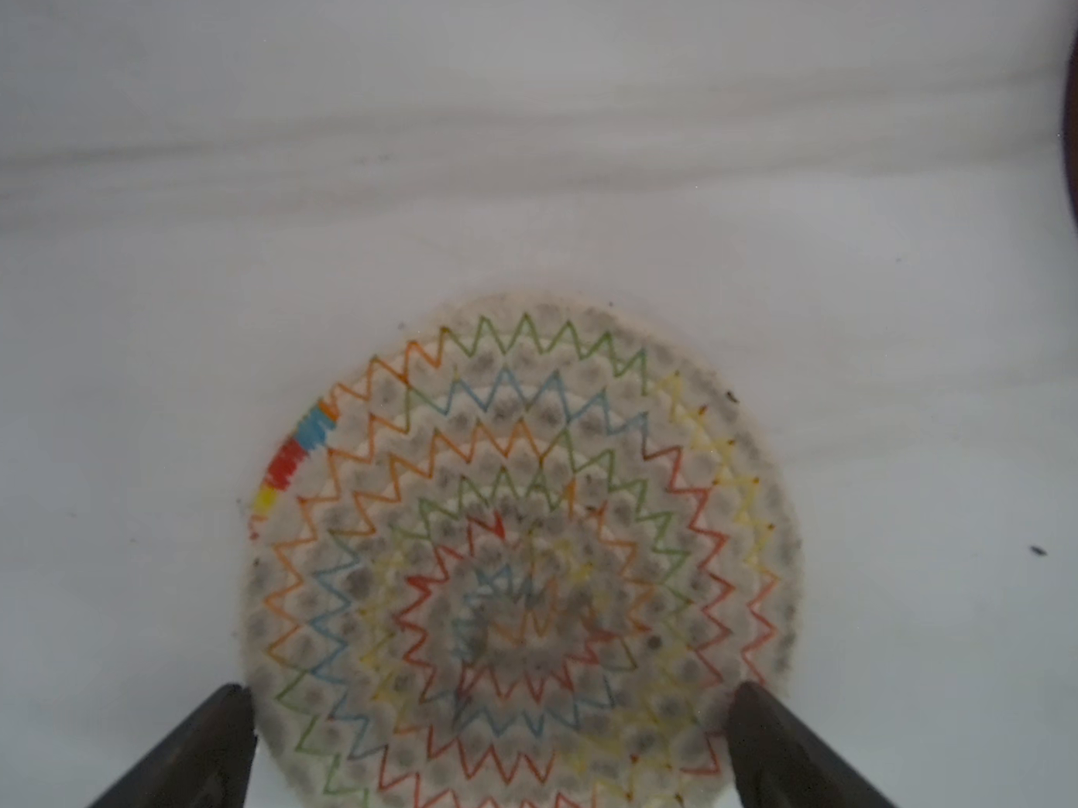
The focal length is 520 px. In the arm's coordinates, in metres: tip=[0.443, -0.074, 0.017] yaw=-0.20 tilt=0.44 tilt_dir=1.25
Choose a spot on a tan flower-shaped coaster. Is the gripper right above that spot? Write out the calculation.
Tan flower-shaped coaster: pixel (522, 594)
Spot straight below the gripper: (492, 714)
Error right in the image ≈ 0.005 m
Error up in the image ≈ 0.021 m
Image right, in the arm's axes = (cos(yaw), sin(yaw)) = (cos(-0.20), sin(-0.20)) = (0.980, -0.199)
Image up, in the arm's axes = (-sin(yaw), cos(yaw)) = (0.199, 0.980)
Move = error right × image right + error up × image up = 0.005 × (0.980, -0.199) + 0.021 × (0.199, 0.980) = (0.009, 0.020) m
New position = tip + move = (0.443, -0.074) + (0.009, 0.020) = (0.452, -0.054) m
Length of the move = √(0.009² + 0.020²) = 0.022 m
Lined up (within 0.02 m)? 0.022 ≥ 0.02, so no
